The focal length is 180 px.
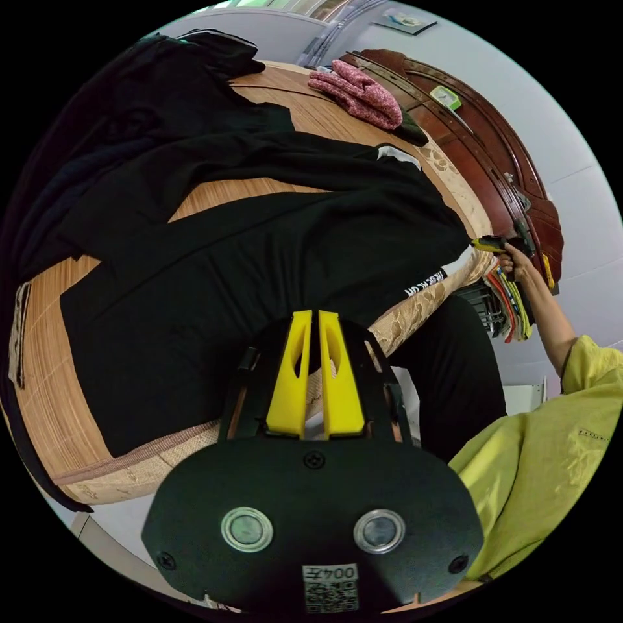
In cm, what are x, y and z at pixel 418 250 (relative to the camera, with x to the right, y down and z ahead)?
(22.6, -14.9, 34.7)

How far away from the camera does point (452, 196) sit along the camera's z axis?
2.889 ft

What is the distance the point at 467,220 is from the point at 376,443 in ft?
4.939

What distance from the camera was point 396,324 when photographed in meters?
0.291

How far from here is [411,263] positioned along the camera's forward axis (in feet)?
1.075

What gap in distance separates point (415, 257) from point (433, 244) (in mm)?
112

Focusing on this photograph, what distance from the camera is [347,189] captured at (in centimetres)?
30.7

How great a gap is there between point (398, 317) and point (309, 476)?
29.4cm

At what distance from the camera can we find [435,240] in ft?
1.265

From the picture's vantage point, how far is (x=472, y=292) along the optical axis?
95.9 centimetres

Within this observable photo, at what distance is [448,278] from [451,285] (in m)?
0.034

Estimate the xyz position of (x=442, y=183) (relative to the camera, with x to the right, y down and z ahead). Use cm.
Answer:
(88.8, -93.8, 86.8)

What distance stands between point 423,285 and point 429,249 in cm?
11.0

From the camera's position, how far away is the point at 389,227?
32.9 centimetres

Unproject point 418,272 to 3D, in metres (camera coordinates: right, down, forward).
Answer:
(0.213, -0.096, 0.335)

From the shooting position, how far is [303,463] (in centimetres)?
4.6

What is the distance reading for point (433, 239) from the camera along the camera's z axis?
1.260ft

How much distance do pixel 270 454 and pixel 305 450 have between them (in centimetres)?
1.1
